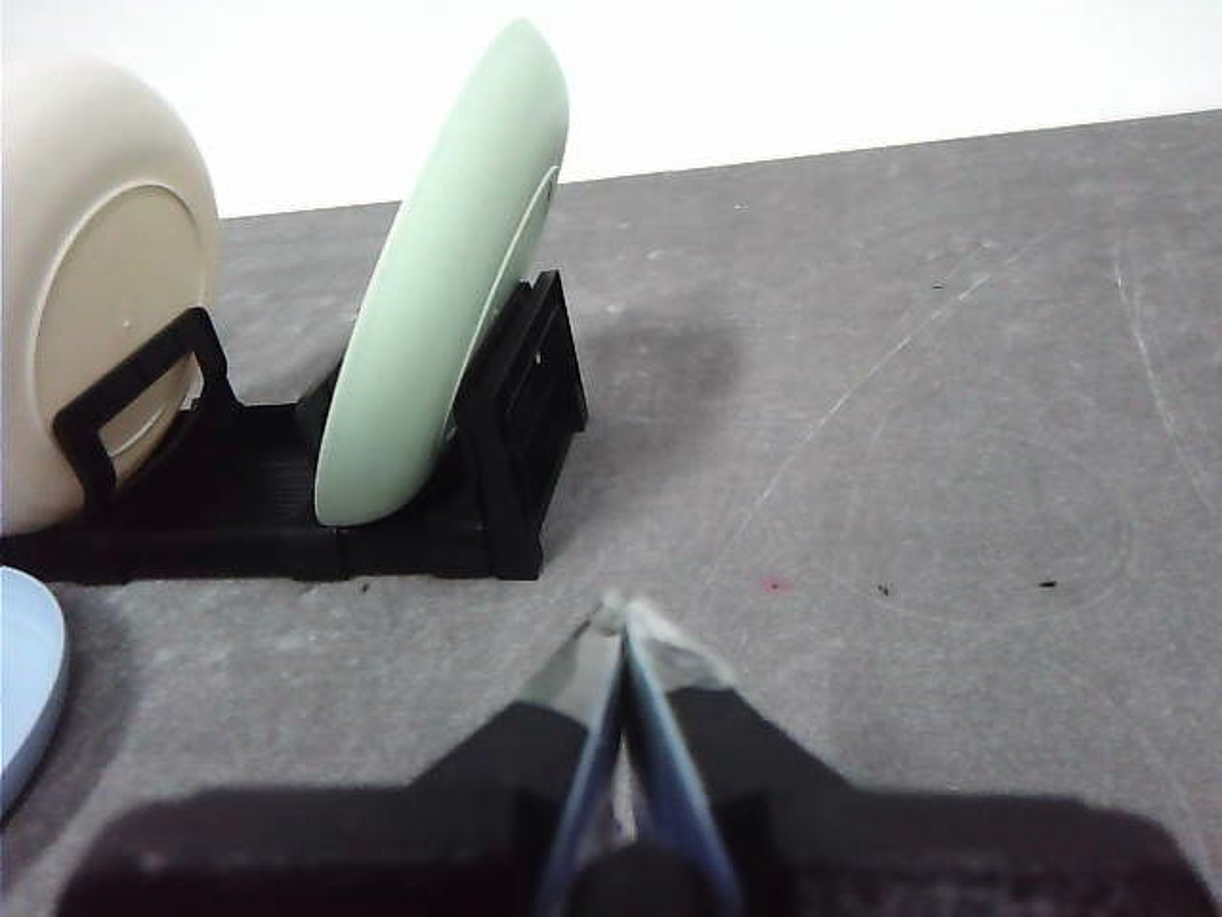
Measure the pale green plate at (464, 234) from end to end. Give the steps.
Physical span: about 17.5 cm
Endpoints: (328, 524), (551, 53)
Apparent span = sqrt((551 - 328)^2 + (524 - 53)^2) = 521 px
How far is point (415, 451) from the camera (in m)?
0.279
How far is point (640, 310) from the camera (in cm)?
51.9
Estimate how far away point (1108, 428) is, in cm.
35.3
